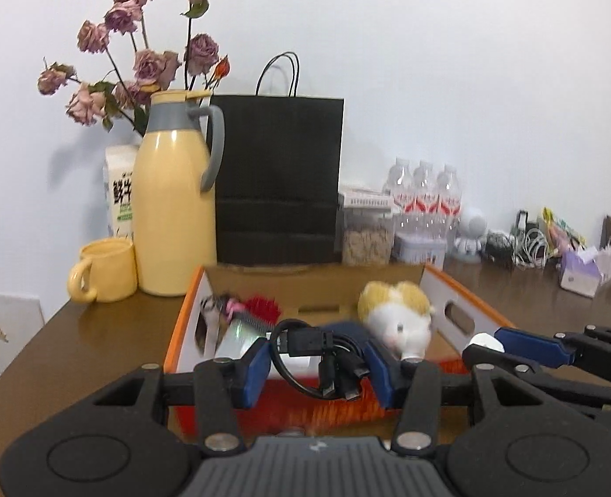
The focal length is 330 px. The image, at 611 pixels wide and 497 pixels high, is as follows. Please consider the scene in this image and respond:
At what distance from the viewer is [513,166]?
0.75 meters

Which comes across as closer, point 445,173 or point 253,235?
point 253,235

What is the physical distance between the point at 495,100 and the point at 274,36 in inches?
22.58

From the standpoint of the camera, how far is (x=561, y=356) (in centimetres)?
15.5

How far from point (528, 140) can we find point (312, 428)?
91.3 cm

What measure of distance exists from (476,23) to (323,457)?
0.96 meters

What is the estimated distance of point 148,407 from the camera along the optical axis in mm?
70

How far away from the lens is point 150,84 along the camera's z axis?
1.416ft

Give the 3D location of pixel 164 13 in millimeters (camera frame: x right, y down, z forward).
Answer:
(-327, -541, 557)

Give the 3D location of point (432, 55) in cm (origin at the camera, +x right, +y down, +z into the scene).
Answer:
(30.0, -47.1, 64.9)

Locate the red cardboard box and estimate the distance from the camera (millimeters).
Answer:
[181,337], 255 millimeters

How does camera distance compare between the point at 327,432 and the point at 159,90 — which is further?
the point at 159,90

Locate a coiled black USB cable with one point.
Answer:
[316,358]

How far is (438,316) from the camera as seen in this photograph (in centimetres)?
41.7

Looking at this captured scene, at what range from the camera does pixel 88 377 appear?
27.7 centimetres

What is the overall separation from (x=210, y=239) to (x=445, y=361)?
1.278ft

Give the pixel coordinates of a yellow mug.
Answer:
[106,271]

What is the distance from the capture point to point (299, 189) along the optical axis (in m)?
0.60

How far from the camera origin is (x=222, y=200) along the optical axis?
0.60 metres

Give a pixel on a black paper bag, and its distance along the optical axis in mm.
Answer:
[277,182], 601 mm

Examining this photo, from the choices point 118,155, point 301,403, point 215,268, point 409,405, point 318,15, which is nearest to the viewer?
point 409,405

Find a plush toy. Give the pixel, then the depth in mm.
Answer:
(398, 314), 361 mm

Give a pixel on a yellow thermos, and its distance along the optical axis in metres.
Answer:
[174,209], 0.447 metres
